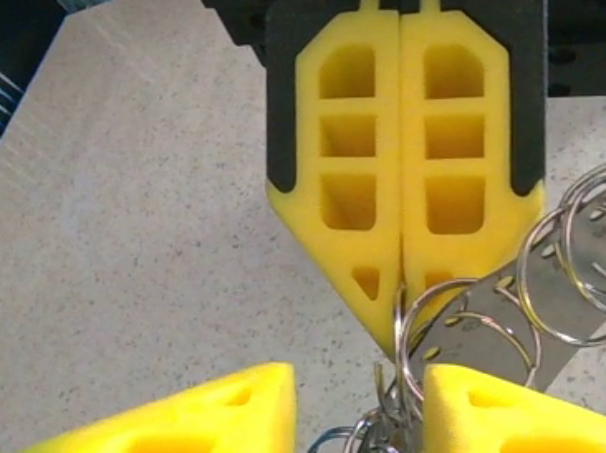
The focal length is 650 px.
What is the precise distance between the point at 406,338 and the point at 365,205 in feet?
0.083

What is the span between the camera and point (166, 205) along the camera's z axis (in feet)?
1.792

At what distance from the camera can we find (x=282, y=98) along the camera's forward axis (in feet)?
0.393

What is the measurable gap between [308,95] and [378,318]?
0.138ft

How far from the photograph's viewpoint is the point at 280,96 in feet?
0.393

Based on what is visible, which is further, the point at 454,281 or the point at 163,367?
the point at 163,367

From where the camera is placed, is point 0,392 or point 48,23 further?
point 48,23

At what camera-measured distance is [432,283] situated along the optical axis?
11.3cm

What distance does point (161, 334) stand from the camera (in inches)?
18.67

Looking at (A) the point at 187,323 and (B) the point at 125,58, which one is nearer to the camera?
(A) the point at 187,323

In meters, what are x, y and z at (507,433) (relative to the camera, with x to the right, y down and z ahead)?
(0.022, 0.023, 0.071)

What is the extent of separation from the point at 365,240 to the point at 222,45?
1.829 feet

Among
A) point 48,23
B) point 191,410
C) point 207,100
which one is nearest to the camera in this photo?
point 191,410

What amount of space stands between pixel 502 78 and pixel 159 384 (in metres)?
0.390

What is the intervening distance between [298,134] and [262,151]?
408 mm

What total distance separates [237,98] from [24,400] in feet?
0.964

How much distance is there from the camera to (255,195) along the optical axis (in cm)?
49.8

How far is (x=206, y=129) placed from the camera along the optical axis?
574 millimetres

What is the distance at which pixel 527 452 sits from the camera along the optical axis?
0.235ft

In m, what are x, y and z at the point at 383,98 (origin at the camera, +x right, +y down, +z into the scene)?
(0.014, -0.023, 0.114)

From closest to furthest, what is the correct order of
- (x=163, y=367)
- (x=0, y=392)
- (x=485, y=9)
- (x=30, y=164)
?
1. (x=485, y=9)
2. (x=163, y=367)
3. (x=0, y=392)
4. (x=30, y=164)

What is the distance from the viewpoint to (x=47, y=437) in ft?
1.570

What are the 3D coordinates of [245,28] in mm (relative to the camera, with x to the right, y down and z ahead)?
(-14, -49, 158)
